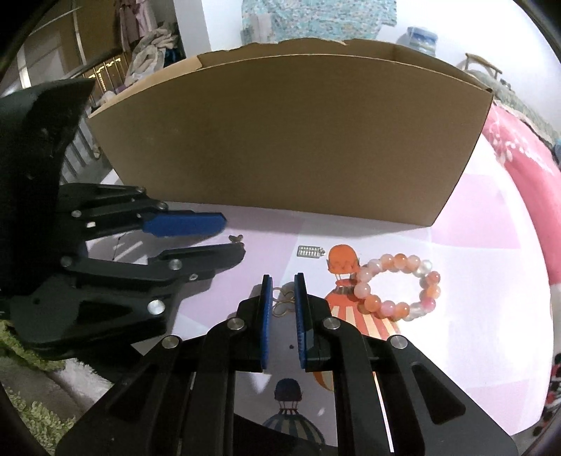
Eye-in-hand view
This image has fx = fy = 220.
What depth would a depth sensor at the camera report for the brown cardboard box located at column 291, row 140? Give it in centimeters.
roughly 11.2 cm
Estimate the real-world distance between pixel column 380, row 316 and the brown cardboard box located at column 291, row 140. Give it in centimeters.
roughly 10.9 cm
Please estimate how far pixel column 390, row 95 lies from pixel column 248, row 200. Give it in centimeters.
roughly 12.2 cm
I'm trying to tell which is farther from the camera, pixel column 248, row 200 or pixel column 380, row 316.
pixel column 248, row 200
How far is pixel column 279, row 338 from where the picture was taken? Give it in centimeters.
roughly 11.2 cm
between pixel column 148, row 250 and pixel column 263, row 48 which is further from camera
pixel column 263, row 48
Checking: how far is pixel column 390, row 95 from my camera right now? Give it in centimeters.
roughly 7.6 cm
